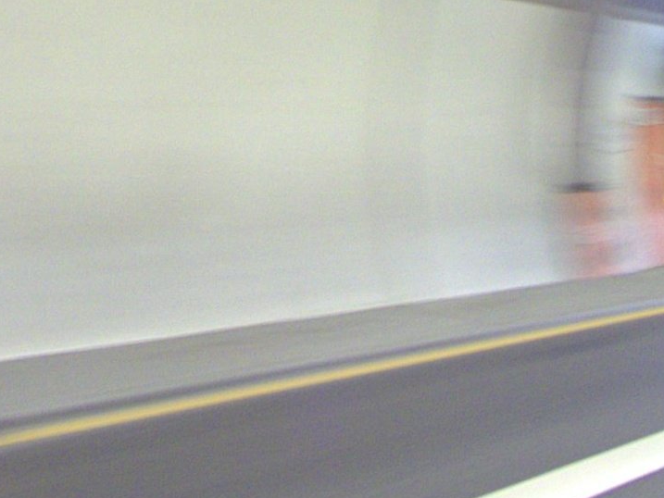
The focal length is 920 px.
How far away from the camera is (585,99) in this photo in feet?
34.4

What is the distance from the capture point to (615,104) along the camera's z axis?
11095 millimetres

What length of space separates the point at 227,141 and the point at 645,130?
627 cm

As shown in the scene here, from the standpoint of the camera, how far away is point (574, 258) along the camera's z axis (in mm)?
10442

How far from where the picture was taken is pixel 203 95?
749 cm

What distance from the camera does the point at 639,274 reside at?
35.0 feet

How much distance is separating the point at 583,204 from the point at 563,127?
910 millimetres

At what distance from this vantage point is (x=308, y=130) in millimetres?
8240

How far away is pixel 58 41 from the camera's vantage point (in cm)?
666

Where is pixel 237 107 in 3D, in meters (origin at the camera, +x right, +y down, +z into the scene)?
(-0.80, -1.15, 7.73)

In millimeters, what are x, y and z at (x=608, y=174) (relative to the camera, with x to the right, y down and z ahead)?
(3377, -878, 11123)

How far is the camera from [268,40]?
7.77m

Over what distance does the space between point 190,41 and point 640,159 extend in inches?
261

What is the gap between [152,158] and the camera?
7268mm

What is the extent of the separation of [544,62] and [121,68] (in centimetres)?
511

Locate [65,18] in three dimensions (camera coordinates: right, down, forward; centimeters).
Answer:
(-195, -163, 663)

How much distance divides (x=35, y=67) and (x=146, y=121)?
0.97 metres
